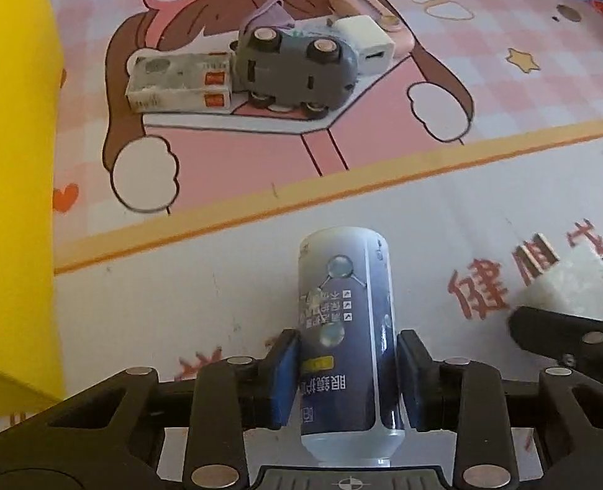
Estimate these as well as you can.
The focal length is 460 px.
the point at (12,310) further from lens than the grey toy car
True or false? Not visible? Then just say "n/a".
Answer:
false
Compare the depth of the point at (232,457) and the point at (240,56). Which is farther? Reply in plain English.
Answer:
The point at (240,56) is the more distant one.
